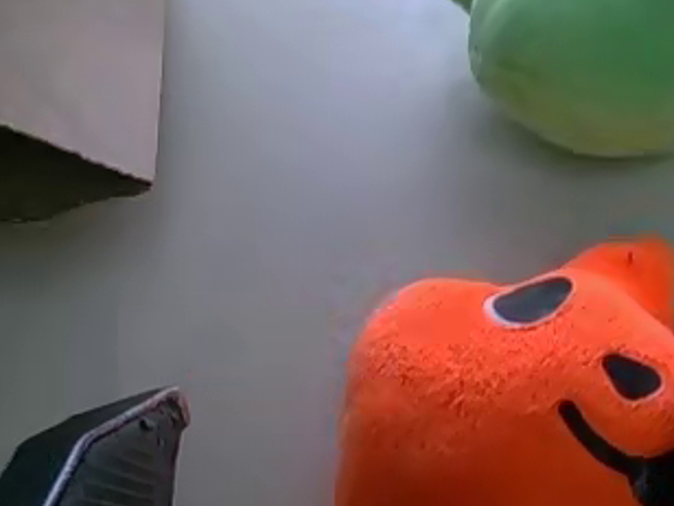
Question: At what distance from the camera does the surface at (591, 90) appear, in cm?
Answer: about 19.0 centimeters

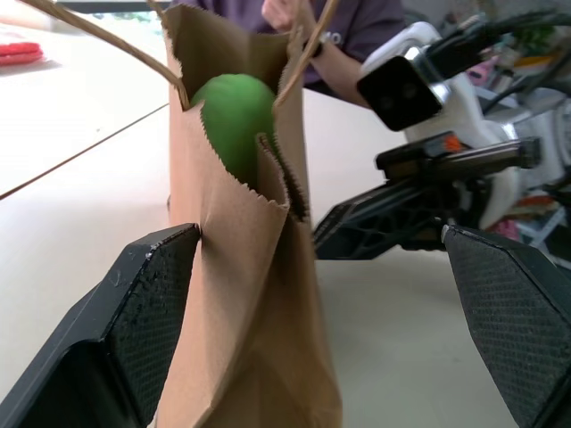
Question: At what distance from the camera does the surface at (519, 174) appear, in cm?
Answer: about 19.7 centimeters

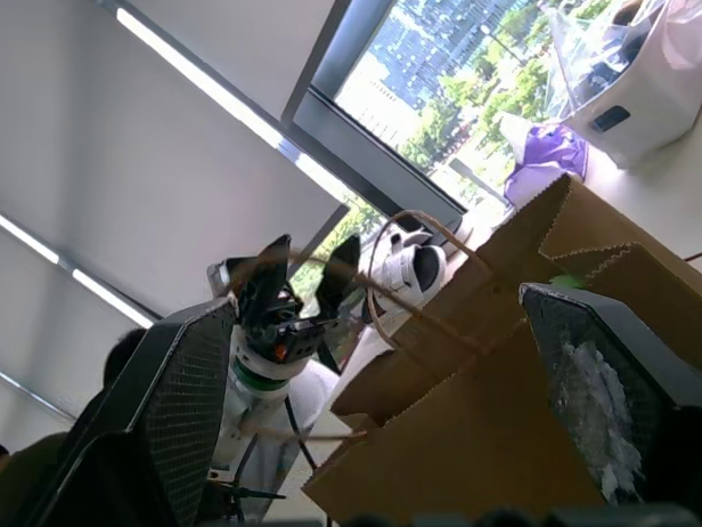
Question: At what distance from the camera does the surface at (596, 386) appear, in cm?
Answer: about 7.5 centimeters

